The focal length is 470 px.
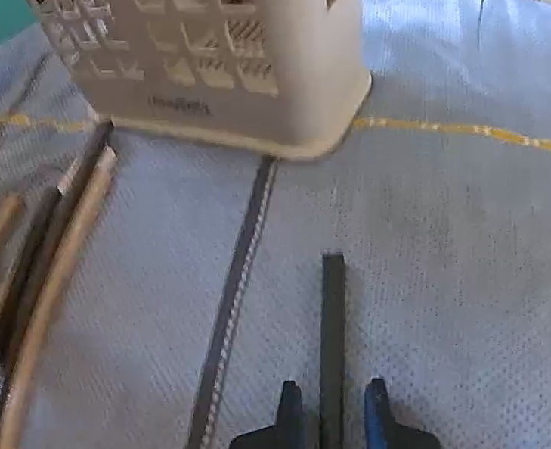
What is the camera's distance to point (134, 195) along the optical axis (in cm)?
16.0

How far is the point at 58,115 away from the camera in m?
0.194

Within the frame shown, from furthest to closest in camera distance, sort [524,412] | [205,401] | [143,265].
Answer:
1. [143,265]
2. [205,401]
3. [524,412]

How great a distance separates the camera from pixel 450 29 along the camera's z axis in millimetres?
177

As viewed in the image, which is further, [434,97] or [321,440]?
[434,97]

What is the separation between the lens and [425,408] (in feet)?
0.330

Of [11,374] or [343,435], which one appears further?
[11,374]

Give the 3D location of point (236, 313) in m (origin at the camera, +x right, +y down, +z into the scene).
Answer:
(-0.011, 0.024, 0.127)

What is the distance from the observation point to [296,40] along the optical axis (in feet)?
0.389

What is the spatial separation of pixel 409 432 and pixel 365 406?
14mm

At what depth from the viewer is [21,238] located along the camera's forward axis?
0.157m

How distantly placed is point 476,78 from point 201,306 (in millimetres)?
128

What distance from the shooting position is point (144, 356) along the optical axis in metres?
0.125

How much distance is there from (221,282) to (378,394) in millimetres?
56

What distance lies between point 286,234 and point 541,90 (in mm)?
111

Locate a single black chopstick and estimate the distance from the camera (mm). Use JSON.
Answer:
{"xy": [332, 332], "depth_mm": 116}

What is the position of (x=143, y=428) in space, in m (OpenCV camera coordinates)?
(-0.037, 0.054, 0.113)

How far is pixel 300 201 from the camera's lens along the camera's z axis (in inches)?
5.64
